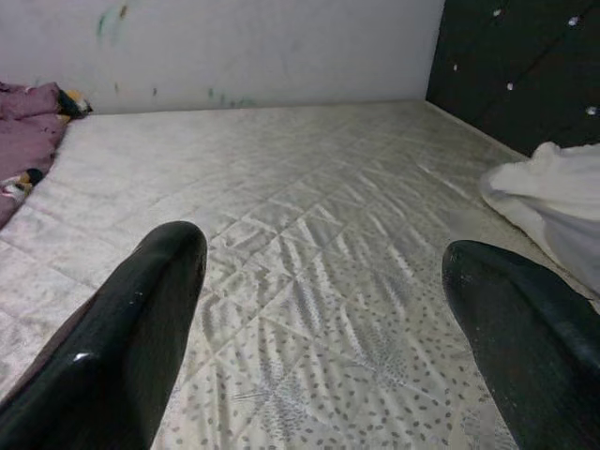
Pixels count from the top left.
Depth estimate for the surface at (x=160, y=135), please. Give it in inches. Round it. 45 in
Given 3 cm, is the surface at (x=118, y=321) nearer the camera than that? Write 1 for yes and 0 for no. 0
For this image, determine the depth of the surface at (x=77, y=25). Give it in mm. 1158 mm
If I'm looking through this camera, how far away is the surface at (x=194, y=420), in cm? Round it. 44 cm
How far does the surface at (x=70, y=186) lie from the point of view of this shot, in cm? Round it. 89 cm
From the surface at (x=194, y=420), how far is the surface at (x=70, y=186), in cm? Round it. 68 cm
